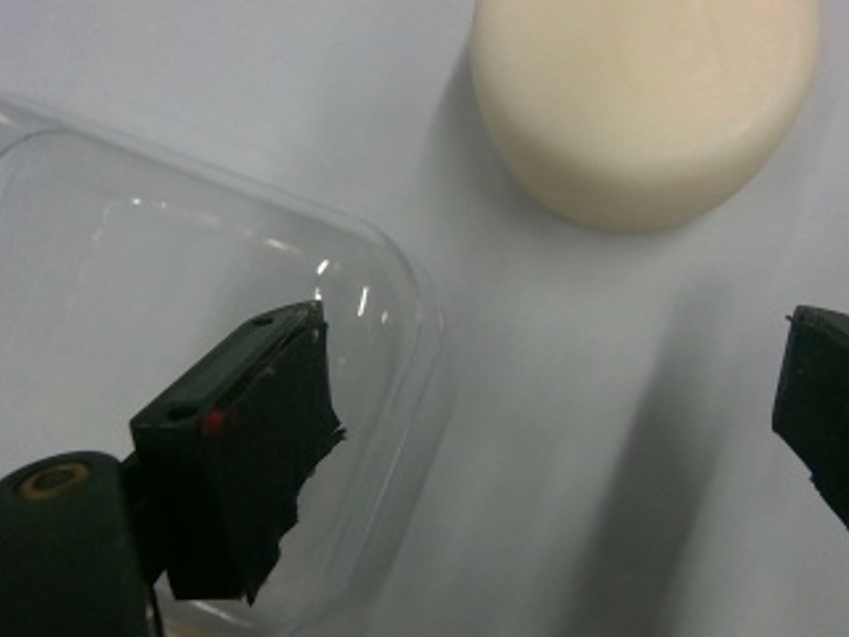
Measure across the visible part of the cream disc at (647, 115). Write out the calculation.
Physical size ~ 5.5 cm
Endpoints: (481, 115), (794, 115)
Size in the image = 794 - 481 = 313 px
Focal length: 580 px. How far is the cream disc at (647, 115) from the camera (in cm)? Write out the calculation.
Depth = focal length * physical size / size in the image = 580 * 5.5 / 313 = 10.2 cm
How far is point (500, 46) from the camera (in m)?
0.10
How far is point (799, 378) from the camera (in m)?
0.09
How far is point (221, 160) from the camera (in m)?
0.15
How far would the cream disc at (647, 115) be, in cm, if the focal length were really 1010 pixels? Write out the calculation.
Depth = focal length * physical size / size in the image = 1010 * 5.5 / 313 = 17.7 cm
